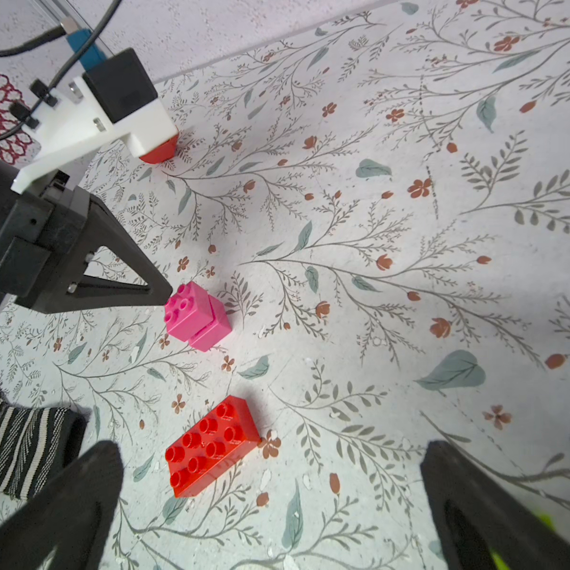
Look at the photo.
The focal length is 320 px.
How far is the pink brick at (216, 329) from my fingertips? The gap is 172 mm.
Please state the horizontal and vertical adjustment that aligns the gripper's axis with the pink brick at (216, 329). Shift 47 mm left and 63 mm down.
